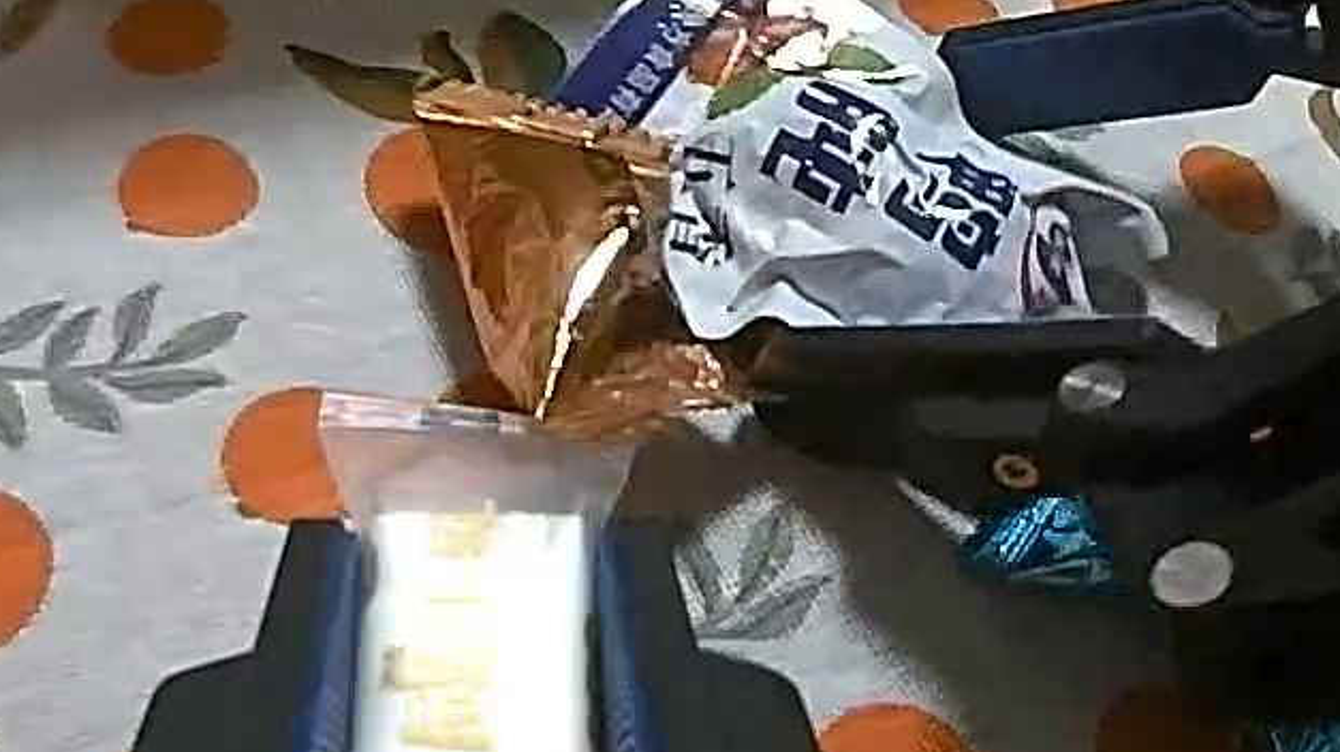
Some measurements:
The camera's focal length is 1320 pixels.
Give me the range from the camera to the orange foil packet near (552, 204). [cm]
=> about 16.8 cm
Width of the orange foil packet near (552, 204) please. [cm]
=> about 2.7 cm
